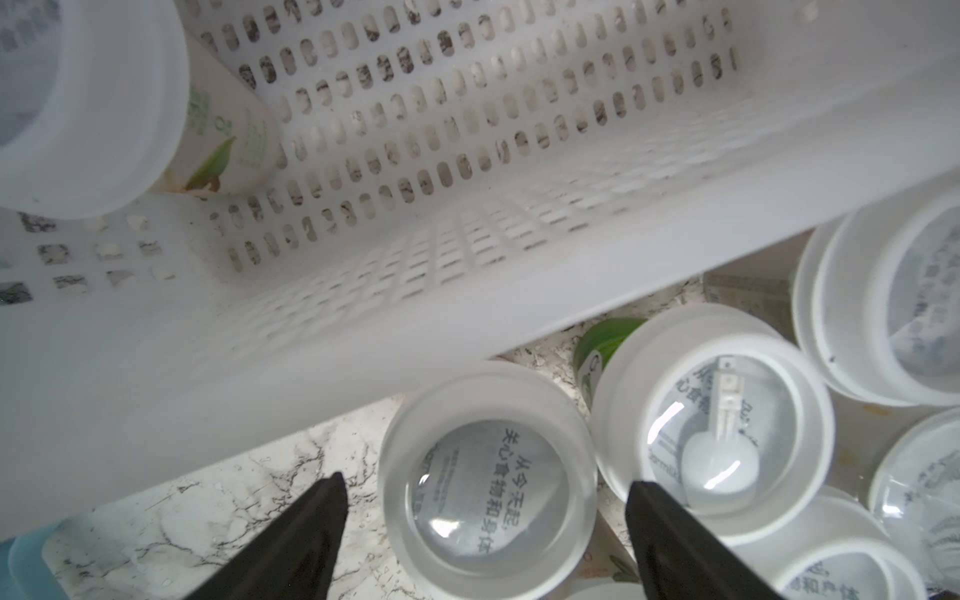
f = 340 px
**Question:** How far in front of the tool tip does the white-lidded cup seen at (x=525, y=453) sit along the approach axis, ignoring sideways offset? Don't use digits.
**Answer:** Seven millimetres

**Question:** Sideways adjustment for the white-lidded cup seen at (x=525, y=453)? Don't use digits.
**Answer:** Twelve millimetres right

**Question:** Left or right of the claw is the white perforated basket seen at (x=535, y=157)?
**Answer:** Right

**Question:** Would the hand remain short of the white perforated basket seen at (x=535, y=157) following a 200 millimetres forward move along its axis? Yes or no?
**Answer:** No

